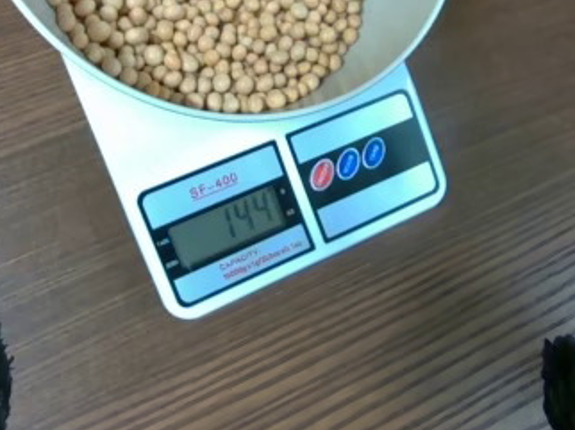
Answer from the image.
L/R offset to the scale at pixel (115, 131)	left by 0.076 metres
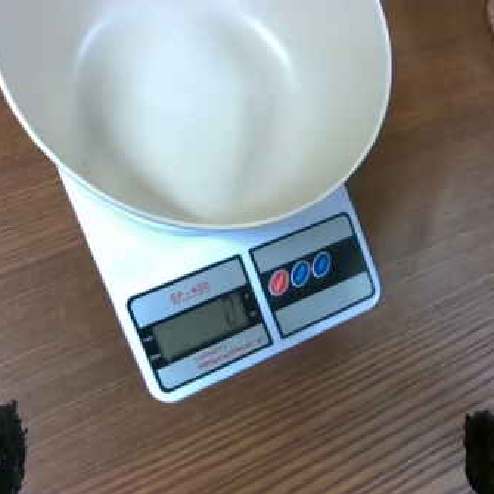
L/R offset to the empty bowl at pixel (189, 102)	left by 0.036 metres
